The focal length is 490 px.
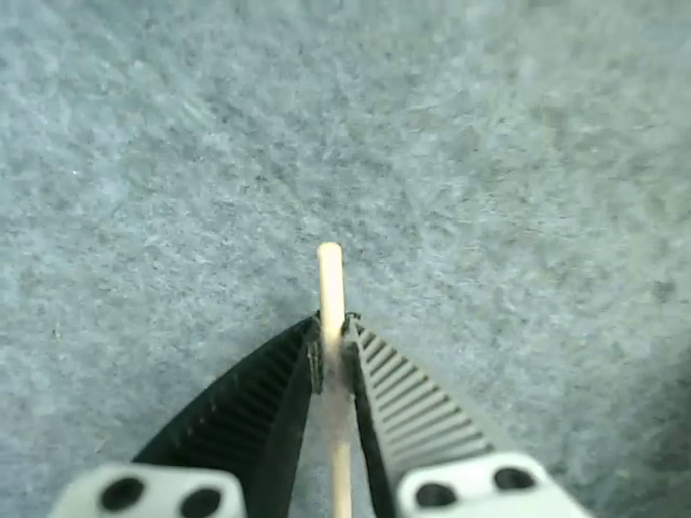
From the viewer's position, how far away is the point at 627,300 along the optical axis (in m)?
0.142

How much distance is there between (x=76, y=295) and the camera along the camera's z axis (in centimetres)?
13.7

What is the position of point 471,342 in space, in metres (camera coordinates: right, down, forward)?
(0.038, 0.025, 0.145)

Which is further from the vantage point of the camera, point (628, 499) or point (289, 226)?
point (628, 499)

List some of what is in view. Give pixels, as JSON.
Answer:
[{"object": "stick", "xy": [332, 283]}]

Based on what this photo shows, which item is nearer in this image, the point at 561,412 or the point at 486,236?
the point at 486,236

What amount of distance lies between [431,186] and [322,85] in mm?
38

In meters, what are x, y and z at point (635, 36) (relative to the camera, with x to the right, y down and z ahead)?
(0.069, -0.053, 0.116)

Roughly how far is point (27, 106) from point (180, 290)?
5.9cm

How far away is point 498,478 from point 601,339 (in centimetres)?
8.7

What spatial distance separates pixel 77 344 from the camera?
14.2cm

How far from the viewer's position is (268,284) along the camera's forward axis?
137 mm

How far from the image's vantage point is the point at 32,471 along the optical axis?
6.18 inches

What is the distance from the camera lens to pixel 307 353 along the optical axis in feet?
0.371

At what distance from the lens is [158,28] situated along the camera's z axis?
0.373 feet

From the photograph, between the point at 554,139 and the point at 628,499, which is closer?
the point at 554,139

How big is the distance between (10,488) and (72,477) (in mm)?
23

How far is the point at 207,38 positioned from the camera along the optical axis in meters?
0.115
